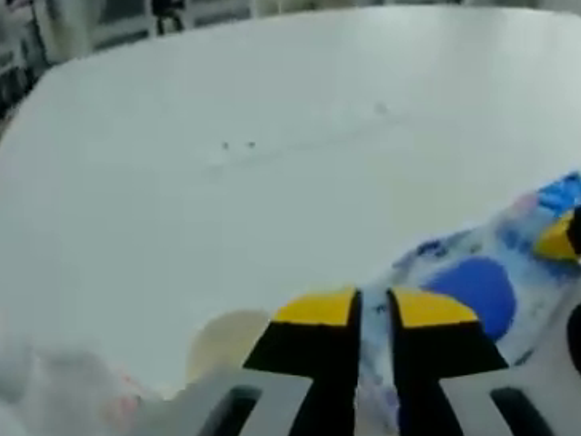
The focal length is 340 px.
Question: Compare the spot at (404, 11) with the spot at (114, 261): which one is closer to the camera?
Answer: The spot at (114, 261)

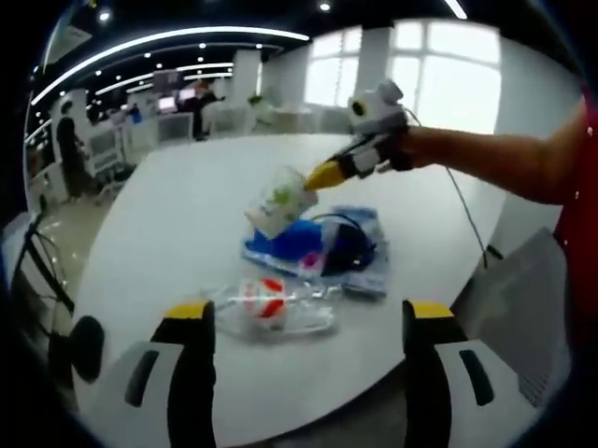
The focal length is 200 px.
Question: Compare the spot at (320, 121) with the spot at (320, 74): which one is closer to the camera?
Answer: The spot at (320, 121)

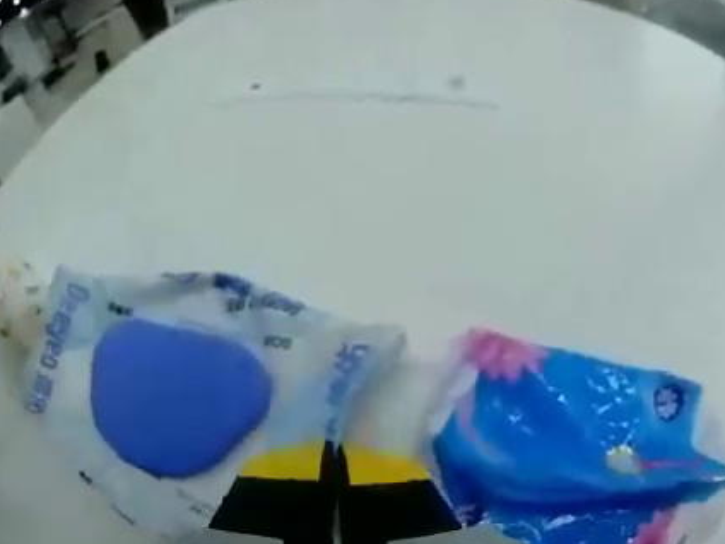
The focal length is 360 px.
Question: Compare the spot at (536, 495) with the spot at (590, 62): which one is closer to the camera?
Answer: The spot at (536, 495)

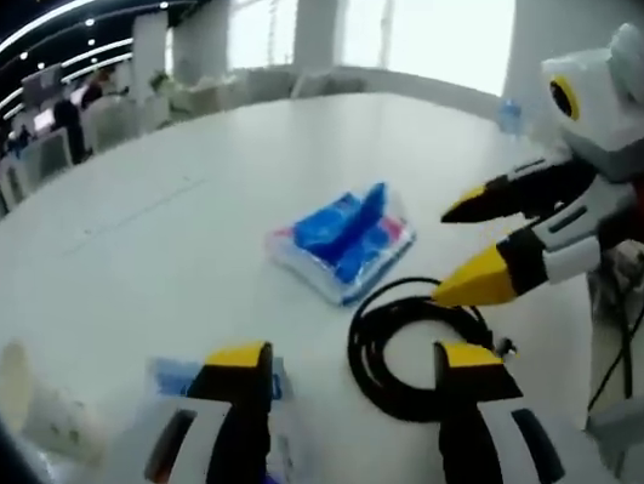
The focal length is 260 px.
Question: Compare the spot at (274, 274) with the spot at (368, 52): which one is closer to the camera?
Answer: The spot at (274, 274)

